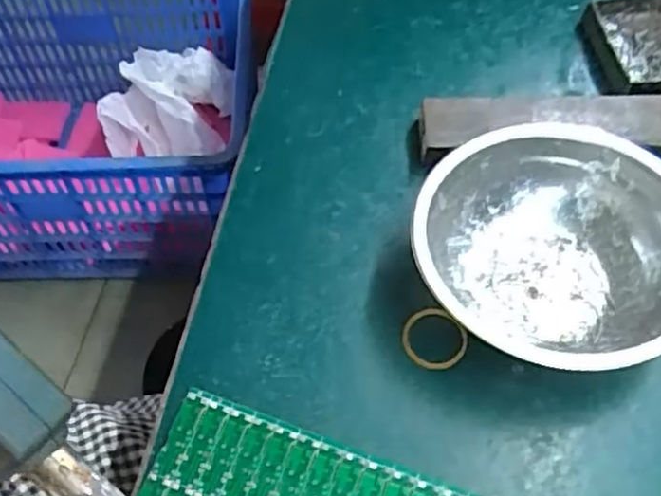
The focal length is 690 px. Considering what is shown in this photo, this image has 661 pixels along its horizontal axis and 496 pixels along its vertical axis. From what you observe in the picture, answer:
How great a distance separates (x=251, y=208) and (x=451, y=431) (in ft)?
0.507

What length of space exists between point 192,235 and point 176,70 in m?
0.286

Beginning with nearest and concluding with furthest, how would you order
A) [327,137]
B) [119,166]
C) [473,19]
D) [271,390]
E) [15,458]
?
[15,458], [271,390], [327,137], [473,19], [119,166]

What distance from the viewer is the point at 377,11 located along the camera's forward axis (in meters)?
0.448

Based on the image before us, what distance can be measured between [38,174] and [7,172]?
0.130ft

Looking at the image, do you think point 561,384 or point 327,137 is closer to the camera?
point 561,384

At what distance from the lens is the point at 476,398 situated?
0.328 m

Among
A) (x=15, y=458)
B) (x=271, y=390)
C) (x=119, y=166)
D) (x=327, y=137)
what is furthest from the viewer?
(x=119, y=166)

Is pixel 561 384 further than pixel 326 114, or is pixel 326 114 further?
pixel 326 114

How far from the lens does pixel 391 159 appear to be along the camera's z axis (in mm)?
397

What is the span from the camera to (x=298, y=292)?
351 millimetres

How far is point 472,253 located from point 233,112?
85.0cm

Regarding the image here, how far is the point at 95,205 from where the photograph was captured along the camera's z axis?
958 mm

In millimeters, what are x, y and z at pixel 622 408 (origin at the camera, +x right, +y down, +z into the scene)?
(131, 74, 327)

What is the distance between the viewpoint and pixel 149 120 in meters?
1.133

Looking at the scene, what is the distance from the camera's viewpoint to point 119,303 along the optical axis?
110.6 cm

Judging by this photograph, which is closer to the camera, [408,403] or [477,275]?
[408,403]

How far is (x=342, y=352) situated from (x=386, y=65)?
18.5 centimetres

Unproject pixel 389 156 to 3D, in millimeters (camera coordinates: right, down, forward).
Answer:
(30, -49, 398)

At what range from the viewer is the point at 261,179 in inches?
15.21

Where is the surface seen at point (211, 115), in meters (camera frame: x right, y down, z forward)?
(-0.200, -0.215, 1.163)

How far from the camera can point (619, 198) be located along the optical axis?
363 mm

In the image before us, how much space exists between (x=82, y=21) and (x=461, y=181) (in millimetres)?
955
